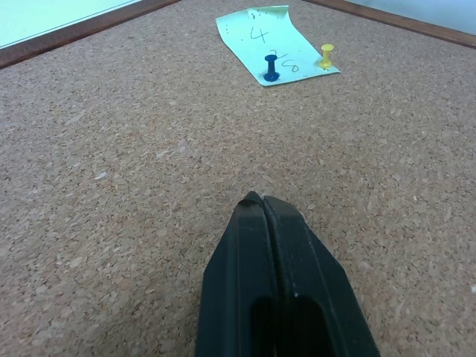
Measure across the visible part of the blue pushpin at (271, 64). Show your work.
Physical size ≈ 1.4 cm
Edge pixels: (271, 54), (271, 81)
Size in pixels = 81 - 54 = 27 px
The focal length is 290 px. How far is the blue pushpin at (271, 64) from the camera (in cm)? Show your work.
Distance from the camera = focal length · physical size / size in pixels = 290 · 1.4 / 27 = 15.0 cm
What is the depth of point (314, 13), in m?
0.231
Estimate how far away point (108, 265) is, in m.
0.092
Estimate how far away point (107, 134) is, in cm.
13.0
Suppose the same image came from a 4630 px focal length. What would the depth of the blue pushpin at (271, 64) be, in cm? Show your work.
Distance from the camera = focal length · physical size / size in pixels = 4630 · 1.4 / 27 = 240.1 cm
